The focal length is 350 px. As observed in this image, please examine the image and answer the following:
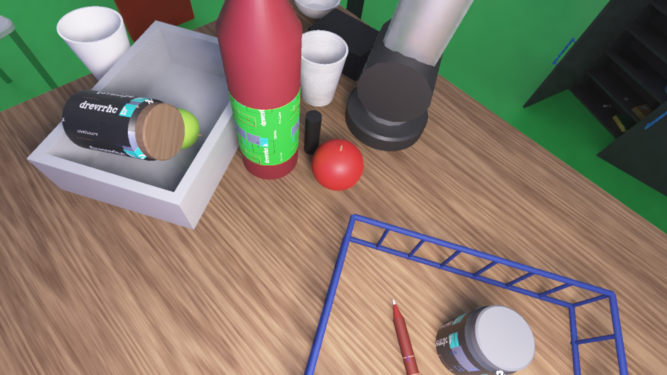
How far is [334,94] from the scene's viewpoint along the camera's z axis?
64.1cm

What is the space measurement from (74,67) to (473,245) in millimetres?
2164

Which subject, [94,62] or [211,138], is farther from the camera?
[94,62]

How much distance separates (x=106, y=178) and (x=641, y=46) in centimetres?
257.9

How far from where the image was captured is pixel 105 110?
1.388 feet

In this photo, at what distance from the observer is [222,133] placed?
483 mm

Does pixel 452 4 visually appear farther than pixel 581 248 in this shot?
No

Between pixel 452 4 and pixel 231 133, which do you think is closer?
pixel 452 4

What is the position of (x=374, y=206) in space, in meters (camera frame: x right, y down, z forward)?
(0.063, 0.029, 0.531)

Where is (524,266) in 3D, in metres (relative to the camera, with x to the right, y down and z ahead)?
(0.232, 0.097, 0.420)

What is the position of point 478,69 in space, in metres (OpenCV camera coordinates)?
(0.910, -0.742, 2.170)

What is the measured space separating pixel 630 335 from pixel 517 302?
0.517ft

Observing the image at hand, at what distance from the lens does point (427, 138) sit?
2.009 feet

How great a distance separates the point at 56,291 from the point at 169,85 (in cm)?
35.9

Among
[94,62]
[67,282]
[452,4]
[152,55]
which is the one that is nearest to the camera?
[452,4]

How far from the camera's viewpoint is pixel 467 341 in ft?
1.17

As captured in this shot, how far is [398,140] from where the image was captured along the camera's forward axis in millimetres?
560

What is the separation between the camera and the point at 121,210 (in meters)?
0.48

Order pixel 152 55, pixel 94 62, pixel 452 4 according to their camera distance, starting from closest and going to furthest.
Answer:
pixel 452 4
pixel 94 62
pixel 152 55

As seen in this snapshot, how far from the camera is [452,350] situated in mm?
387

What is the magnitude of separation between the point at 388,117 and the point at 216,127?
25.4cm

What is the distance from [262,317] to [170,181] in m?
0.24

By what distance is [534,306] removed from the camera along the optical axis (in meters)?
0.48
